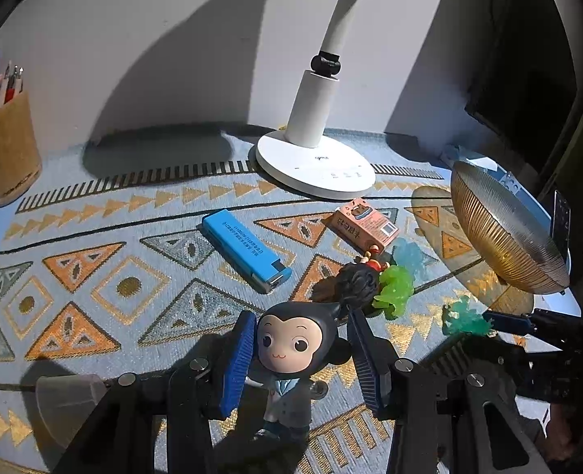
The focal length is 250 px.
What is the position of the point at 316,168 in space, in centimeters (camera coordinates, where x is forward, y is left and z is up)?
(28.0, -2.8, 7.9)

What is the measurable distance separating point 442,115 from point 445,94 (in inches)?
2.26

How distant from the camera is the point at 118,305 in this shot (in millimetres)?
133

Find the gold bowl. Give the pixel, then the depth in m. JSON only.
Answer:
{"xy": [502, 233], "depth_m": 0.196}

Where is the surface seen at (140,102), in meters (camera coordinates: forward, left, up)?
(0.249, 0.197, 0.178)

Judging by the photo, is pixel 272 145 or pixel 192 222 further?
pixel 272 145

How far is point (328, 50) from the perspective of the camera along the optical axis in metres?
0.234

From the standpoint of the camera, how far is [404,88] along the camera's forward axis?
37.5 cm

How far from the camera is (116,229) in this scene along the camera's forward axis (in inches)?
6.87

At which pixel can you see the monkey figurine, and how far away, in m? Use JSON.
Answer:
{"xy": [292, 347], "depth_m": 0.098}

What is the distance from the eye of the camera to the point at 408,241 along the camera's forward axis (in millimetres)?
254

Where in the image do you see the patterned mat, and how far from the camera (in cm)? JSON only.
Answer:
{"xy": [99, 274], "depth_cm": 14.2}

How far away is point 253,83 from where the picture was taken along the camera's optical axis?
298 mm

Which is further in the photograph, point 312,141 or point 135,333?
point 312,141

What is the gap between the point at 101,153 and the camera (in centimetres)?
24.3

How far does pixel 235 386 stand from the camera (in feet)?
0.239

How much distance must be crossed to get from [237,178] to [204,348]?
0.597ft

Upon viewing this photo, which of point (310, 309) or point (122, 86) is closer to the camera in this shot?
point (310, 309)

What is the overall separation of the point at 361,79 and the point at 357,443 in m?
0.454

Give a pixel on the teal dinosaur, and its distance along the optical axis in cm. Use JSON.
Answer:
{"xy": [464, 317], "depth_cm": 18.6}

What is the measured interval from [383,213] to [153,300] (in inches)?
9.86
